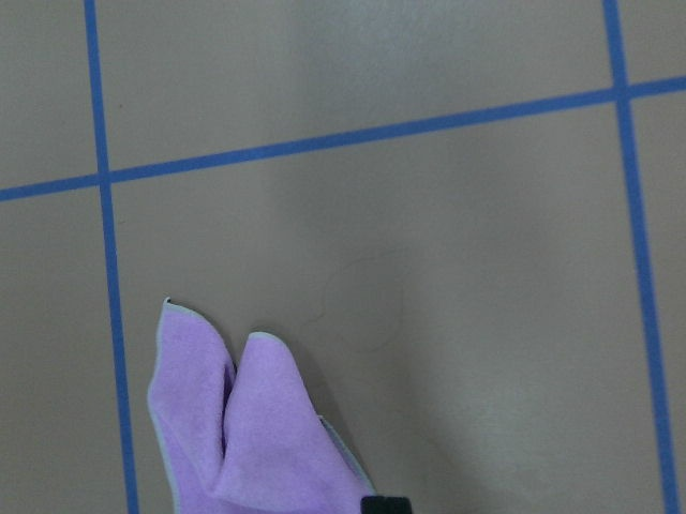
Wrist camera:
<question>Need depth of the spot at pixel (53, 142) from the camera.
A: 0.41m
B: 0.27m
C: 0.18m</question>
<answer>A</answer>
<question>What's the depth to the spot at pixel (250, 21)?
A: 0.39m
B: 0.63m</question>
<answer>A</answer>
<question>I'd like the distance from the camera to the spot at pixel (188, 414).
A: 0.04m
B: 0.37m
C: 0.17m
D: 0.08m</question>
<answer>B</answer>
